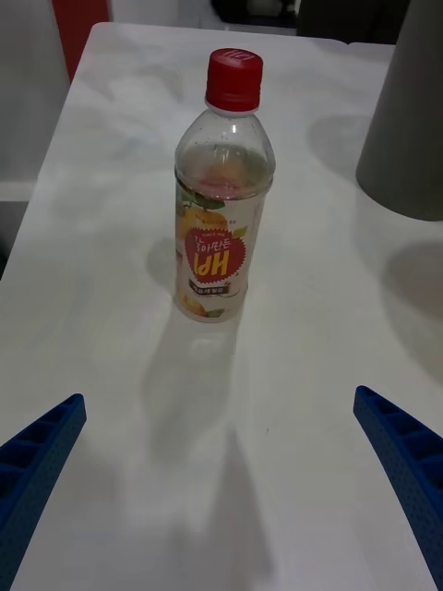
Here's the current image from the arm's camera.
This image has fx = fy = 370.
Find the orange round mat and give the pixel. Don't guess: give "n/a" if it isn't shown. n/a
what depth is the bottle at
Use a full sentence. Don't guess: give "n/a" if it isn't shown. The picture puts the bottle at a depth of 22.5 cm.
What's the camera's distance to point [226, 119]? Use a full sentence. Point [226, 119] sits 20.8 cm from the camera.
